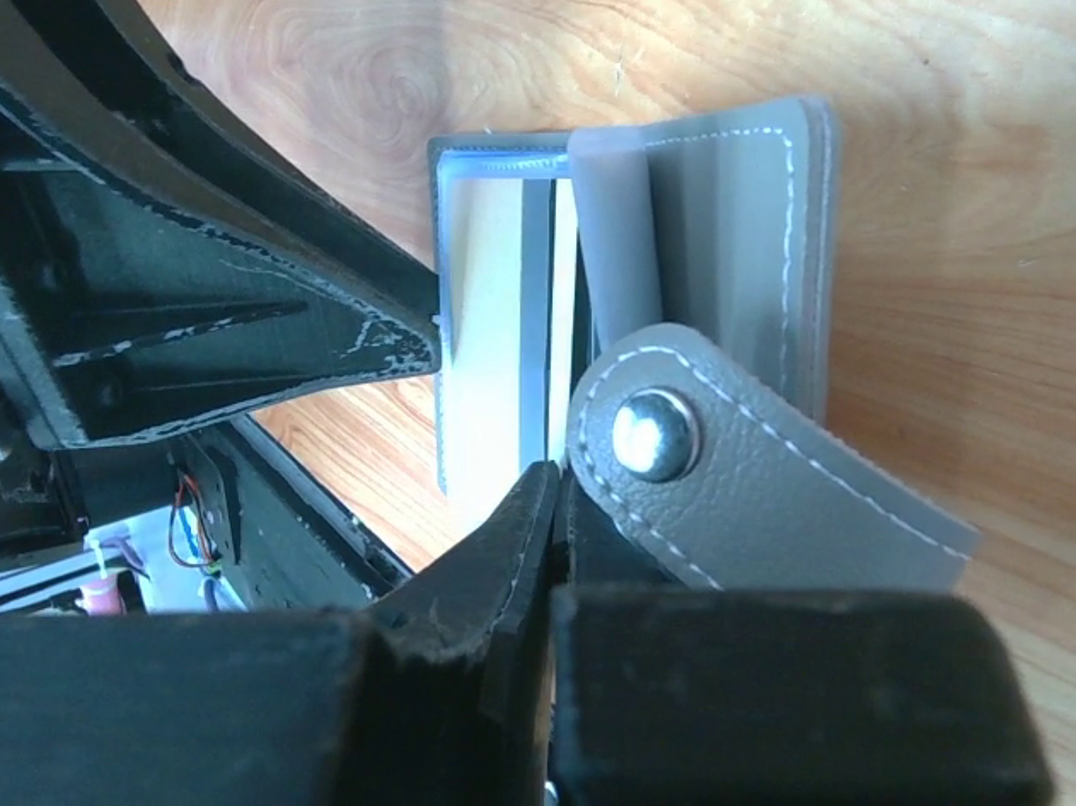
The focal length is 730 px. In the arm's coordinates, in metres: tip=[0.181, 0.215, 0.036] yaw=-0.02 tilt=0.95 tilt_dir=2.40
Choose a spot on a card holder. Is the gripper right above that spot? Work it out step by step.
Card holder: pixel (739, 162)
Going straight down, the gripper lands at: (645, 449)
Offset right in the picture ≈ 0.039 m
Offset up in the picture ≈ 0.062 m
Picture right, in the arm's axes = (cos(yaw), sin(yaw)) = (cos(-0.02), sin(-0.02)) = (1.000, -0.020)
Picture up, in the arm's axes = (-sin(yaw), cos(yaw)) = (0.020, 1.000)
Move = offset right · picture right + offset up · picture up = 0.039 · (1.000, -0.020) + 0.062 · (0.020, 1.000) = (0.040, 0.061) m
Target = tip + move = (0.181, 0.215) + (0.040, 0.061) = (0.221, 0.276) m
Distance to move = √(0.040² + 0.061²) = 0.073 m
Lined up (within 0.02 m)? 0.073 ≥ 0.02, so no
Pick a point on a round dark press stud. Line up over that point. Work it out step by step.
Round dark press stud: pixel (653, 426)
Going straight down, the gripper lands at: (645, 449)
Offset right in the picture ≈ 0.050 m
Offset up in the picture ≈ 0.032 m
Picture right, in the arm's axes = (cos(yaw), sin(yaw)) = (cos(-0.02), sin(-0.02)) = (1.000, -0.020)
Picture up, in the arm's axes = (-sin(yaw), cos(yaw)) = (0.020, 1.000)
Move = offset right · picture right + offset up · picture up = 0.050 · (1.000, -0.020) + 0.032 · (0.020, 1.000) = (0.051, 0.031) m
Target = tip + move = (0.181, 0.215) + (0.051, 0.031) = (0.232, 0.246) m
Distance to move = √(0.051² + 0.031²) = 0.060 m
Already lined up (within 0.02 m)? 0.060 ≥ 0.02, so no
